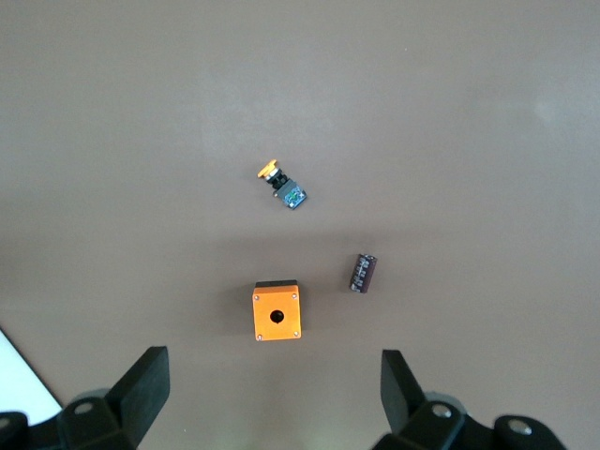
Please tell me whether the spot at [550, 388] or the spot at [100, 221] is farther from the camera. The spot at [550, 388].
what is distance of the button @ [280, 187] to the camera About 57.5 cm.
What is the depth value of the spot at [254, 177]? About 59.3 cm.
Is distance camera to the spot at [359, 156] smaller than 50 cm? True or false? False.
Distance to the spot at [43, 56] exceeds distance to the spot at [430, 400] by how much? About 43.4 cm.
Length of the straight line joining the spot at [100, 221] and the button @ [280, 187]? About 30.2 cm.
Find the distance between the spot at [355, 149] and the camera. About 59.3 cm.
